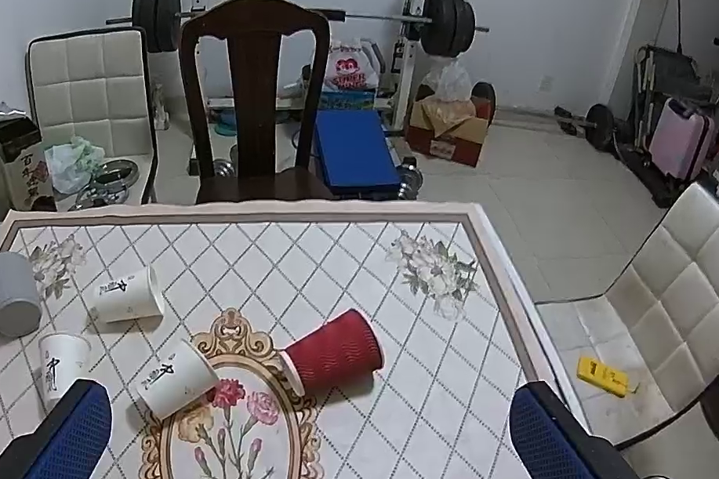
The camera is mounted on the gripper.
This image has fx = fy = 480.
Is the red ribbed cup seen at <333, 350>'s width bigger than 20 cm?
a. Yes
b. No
b
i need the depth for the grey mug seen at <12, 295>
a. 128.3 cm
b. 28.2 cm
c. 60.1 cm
c
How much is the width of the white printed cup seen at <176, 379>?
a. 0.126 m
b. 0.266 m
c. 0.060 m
c
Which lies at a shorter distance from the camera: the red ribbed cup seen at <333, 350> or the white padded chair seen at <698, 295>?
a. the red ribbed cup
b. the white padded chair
a
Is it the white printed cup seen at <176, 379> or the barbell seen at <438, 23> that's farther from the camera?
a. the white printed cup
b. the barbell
b
